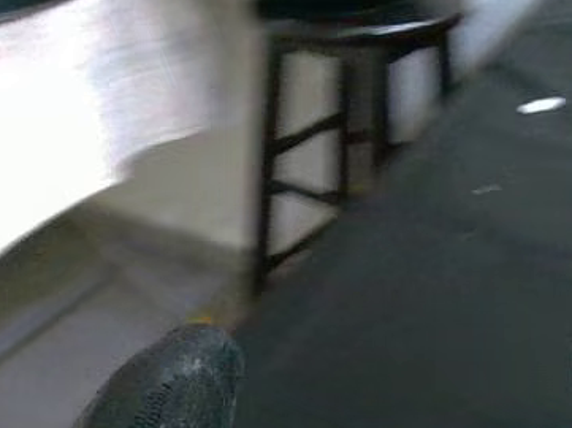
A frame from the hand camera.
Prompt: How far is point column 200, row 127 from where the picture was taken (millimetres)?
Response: Roughly 861 millimetres.

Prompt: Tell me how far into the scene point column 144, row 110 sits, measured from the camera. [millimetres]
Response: About 781 millimetres.

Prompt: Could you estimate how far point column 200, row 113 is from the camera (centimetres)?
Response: Around 85.8 centimetres.

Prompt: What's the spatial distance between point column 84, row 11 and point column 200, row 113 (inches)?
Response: 7.9 inches or so.

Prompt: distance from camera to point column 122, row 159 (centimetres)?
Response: 76.4 centimetres, roughly.

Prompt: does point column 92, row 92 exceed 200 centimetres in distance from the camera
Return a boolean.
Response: false

